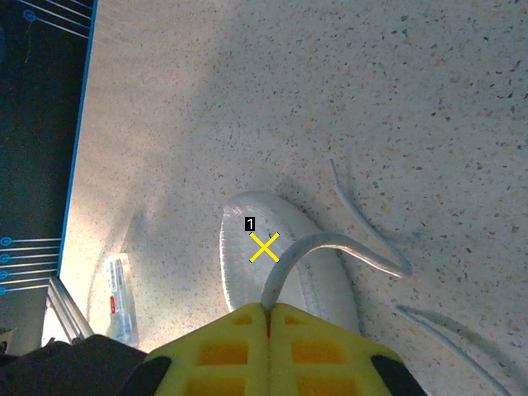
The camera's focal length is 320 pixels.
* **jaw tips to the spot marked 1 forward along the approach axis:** 12.9 centimetres
